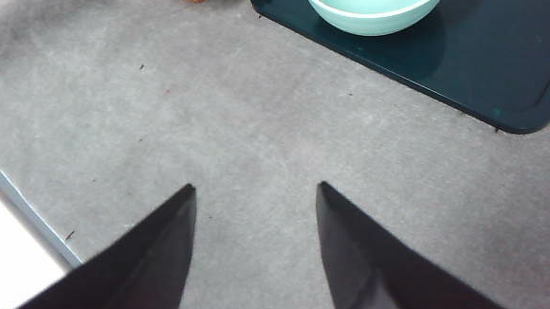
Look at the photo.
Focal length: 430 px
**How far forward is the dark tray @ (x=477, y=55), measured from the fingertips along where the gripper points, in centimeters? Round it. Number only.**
21

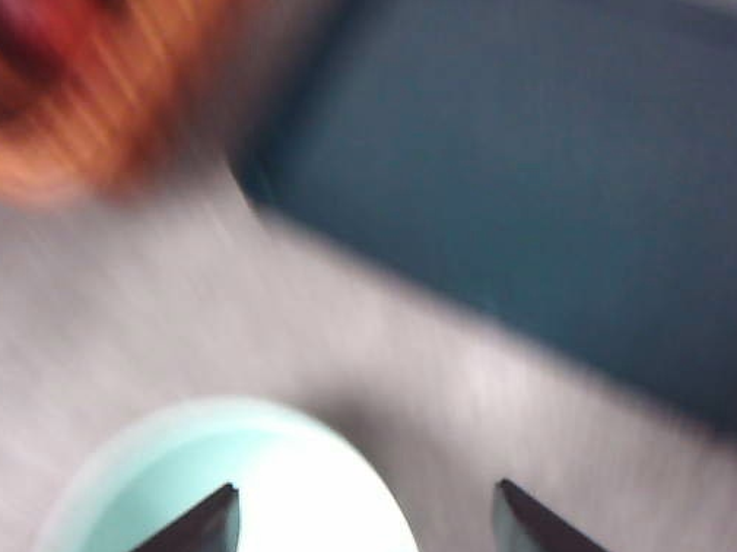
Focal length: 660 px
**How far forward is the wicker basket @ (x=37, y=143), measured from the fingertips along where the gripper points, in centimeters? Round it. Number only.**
14

